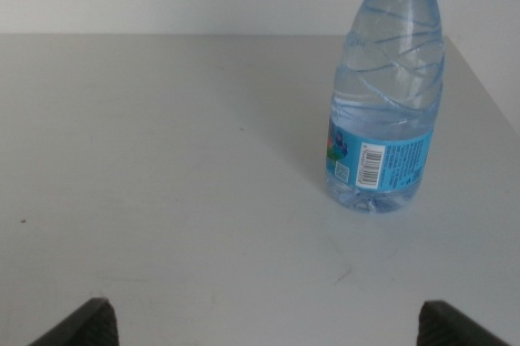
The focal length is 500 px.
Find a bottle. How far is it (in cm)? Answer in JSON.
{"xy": [385, 101], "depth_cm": 29.3}
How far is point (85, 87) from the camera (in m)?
0.495
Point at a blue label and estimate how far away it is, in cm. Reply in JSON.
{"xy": [378, 165], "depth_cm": 31.3}
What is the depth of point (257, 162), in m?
0.399
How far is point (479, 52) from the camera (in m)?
0.612
